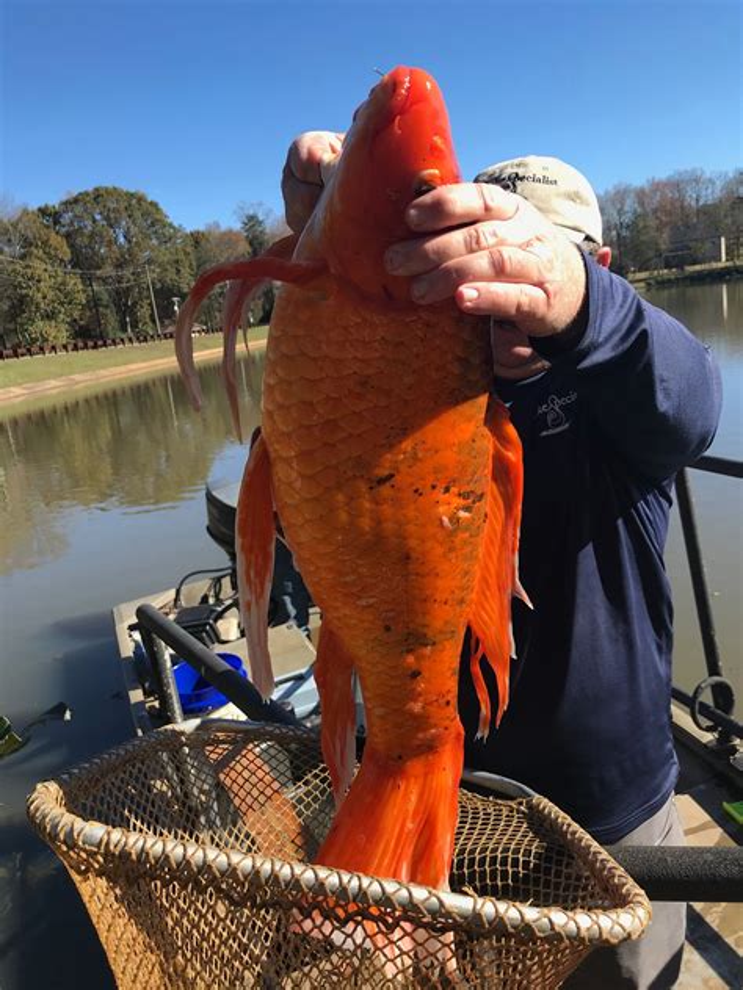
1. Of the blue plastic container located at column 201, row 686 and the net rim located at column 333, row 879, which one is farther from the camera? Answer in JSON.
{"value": "blue plastic container"}
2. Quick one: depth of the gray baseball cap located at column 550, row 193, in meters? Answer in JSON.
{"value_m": 1.432}
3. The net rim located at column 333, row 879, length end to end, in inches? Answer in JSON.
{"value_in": 20.4}
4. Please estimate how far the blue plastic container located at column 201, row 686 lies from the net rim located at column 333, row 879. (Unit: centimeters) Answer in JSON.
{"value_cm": 214.4}
